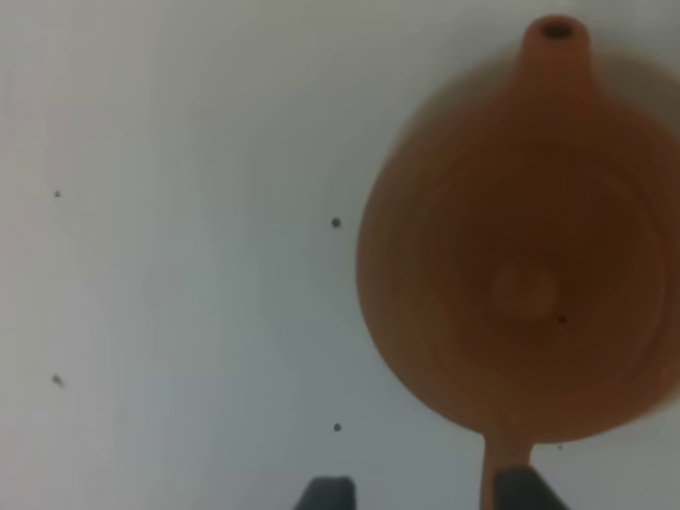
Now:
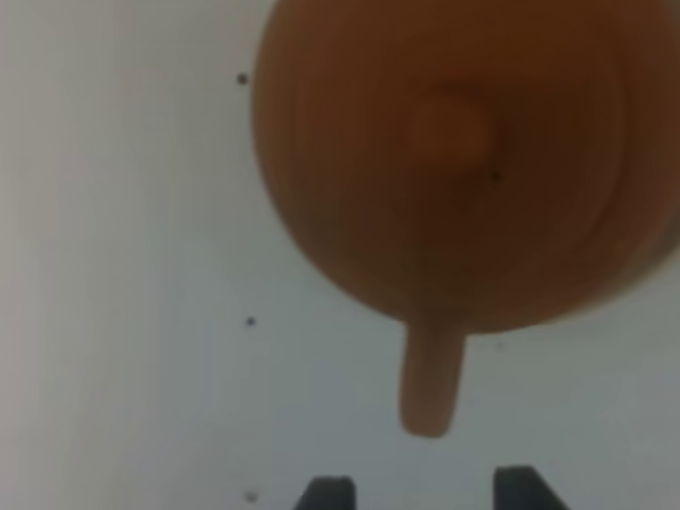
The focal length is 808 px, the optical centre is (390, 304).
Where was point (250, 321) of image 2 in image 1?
[337, 427]
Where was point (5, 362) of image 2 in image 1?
[119, 465]
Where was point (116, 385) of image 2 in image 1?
[216, 485]
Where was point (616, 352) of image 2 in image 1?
[667, 454]
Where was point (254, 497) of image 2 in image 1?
out of view
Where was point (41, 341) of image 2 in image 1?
[152, 446]
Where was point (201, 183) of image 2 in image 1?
[295, 308]
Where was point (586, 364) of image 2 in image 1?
[640, 465]
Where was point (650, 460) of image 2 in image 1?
out of view
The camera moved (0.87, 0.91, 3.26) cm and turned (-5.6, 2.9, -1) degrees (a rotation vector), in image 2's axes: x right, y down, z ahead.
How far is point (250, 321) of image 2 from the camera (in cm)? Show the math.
In image 1: (337, 427)
Lens distortion: small
Without the rotation = (337, 427) rotated by (5.6, -2.9, 1) degrees = (295, 346)
Shift in x = 295 − 250 = 45 px
Pixels from centre = 295 − 390 = -95 px
Depth = (focal length × move right − pixels from centre × move ahead) ÷ shift = (808 × 0.87 − (-95) × 3.26) ÷ 45 = (702.96 − (-309.7)) ÷ 45 = 1012.66 ÷ 45 = 22.5 cm
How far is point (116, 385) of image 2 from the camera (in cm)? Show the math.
In image 1: (216, 485)
Lens distortion: small
Without the rotation = (216, 485) rotated by (5.6, -2.9, 1) degrees = (174, 402)
Shift in x = 174 − 116 = 58 px
Pixels from centre = 174 − 390 = -216 px
Depth = (focal length × move right − pixels from centre × move ahead) ÷ shift = (808 × 0.87 − (-216) × 3.26) ÷ 58 = (702.96 − (-704.16)) ÷ 58 = 1407.12 ÷ 58 = 24.3 cm
